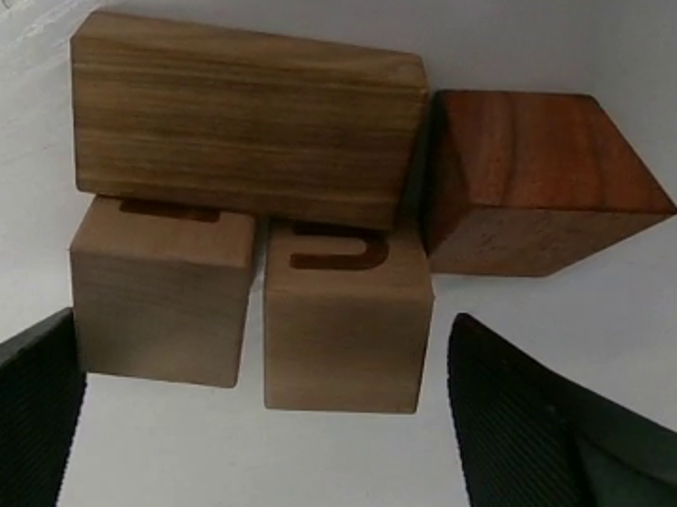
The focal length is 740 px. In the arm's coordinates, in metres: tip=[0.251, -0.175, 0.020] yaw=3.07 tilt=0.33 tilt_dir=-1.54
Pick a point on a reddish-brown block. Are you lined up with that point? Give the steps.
Reddish-brown block: pixel (536, 183)
Where the gripper would land: (264, 322)
Offset right in the image ≈ 0.043 m
Offset up in the image ≈ 0.041 m
Image right, in the arm's axes = (cos(yaw), sin(yaw)) = (cos(3.07), sin(3.07)) = (-0.997, 0.072)
Image up, in the arm's axes = (-sin(yaw), cos(yaw)) = (-0.072, -0.997)
Move = offset right · image right + offset up · image up = 0.043 · (-0.997, 0.072) + 0.041 · (-0.072, -0.997) = (-0.046, -0.038) m
Goal = tip + move = (0.251, -0.175) + (-0.046, -0.038) = (0.205, -0.213) m
Length of the move = √((-0.046)² + (-0.038)²) = 0.060 m
Lined up (within 0.02 m)? 0.060 ≥ 0.02, so no
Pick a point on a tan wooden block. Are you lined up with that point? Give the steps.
Tan wooden block: pixel (159, 272)
Where the gripper would land: (264, 322)
Offset right in the image ≈ -0.017 m
Offset up in the image ≈ 0.021 m
Image right, in the arm's axes = (cos(yaw), sin(yaw)) = (cos(3.07), sin(3.07)) = (-0.997, 0.072)
Image up, in the arm's axes = (-sin(yaw), cos(yaw)) = (-0.072, -0.997)
Move = offset right · image right + offset up · image up = -0.017 · (-0.997, 0.072) + 0.021 · (-0.072, -0.997) = (0.015, -0.022) m
Goal = tip + move = (0.251, -0.175) + (0.015, -0.022) = (0.266, -0.197) m
Length of the move = √(0.015² + (-0.022)²) = 0.027 m
Lined up (within 0.02 m)? 0.027 ≥ 0.02, so no
